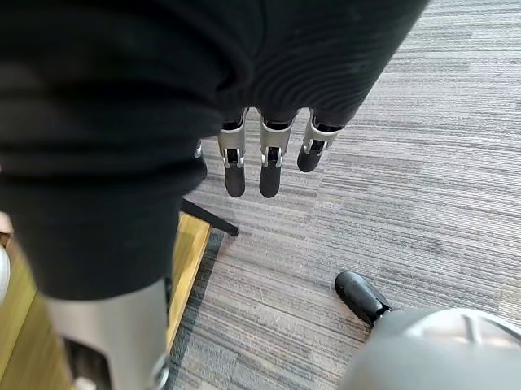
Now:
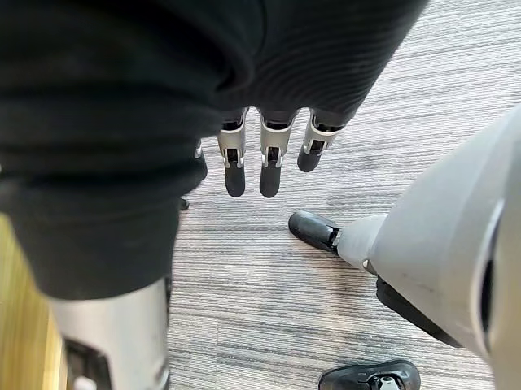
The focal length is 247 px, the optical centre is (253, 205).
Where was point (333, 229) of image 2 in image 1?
[382, 306]
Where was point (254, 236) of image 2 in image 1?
[294, 283]
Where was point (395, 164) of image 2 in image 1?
[463, 256]
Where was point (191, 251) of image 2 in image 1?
[229, 278]
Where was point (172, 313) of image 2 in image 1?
[195, 332]
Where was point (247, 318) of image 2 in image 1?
[267, 366]
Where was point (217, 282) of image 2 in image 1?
[246, 317]
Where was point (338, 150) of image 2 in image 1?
[404, 223]
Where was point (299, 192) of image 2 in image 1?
[352, 254]
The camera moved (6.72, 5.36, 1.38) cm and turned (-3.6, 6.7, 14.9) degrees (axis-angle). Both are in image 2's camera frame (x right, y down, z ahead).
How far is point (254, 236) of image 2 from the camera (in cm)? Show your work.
Same point in image 1: (294, 283)
Lens distortion: small
Corrected for the turn = (294, 283) rotated by (3.6, -6.7, -14.9) degrees = (281, 256)
Disparity in x = 281 - 254 = 27 px
Pixels from centre = 281 - 253 = 28 px
Depth = (focal length · move right - pixels from centre · move ahead) / disparity = (247 · 6.72 - 28 · 1.38) / 27 = (1659.84 - 38.64) / 27 = 1621.2 / 27 = 60.0 cm
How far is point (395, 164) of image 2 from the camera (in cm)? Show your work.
Same point in image 1: (463, 256)
Lens distortion: small
Corrected for the turn = (463, 256) rotated by (3.6, -6.7, -14.9) degrees = (420, 190)
Disparity in y = 190 - 164 = 26 px
Pixels from centre = 190 - 205 = -15 px
Depth = (focal length · move down - pixels from centre · move ahead) / disparity = (247 · 5.36 - (-15) · 1.38) / 26 = (1323.92 - (-20.7)) / 26 = 1344.62 / 26 = 51.7 cm
